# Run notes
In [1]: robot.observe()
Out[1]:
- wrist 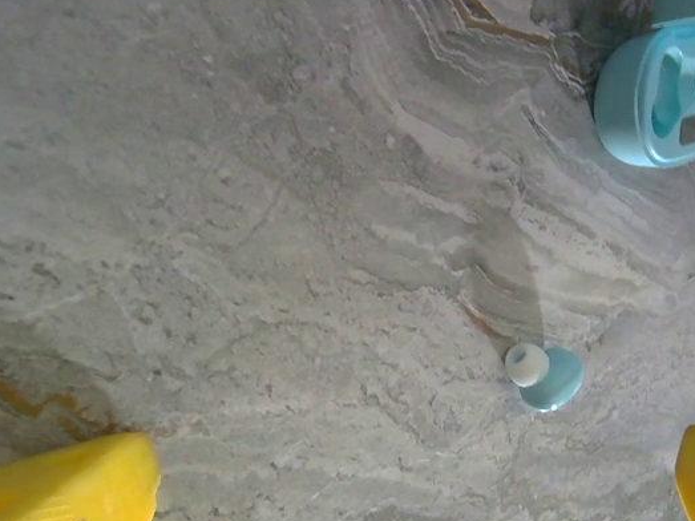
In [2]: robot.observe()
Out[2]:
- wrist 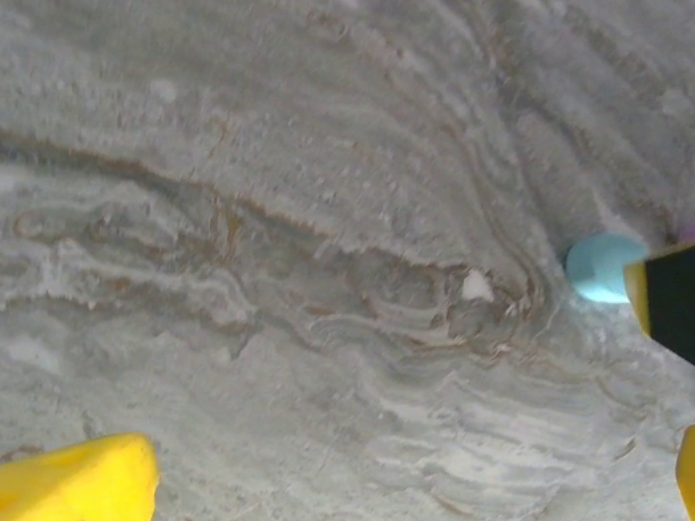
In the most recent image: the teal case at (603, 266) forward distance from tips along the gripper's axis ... 0.217 m
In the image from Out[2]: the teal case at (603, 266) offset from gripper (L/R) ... 0.116 m right
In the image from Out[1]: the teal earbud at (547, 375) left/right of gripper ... Right
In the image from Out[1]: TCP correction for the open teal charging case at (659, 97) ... 0.073 m right, then 0.050 m up
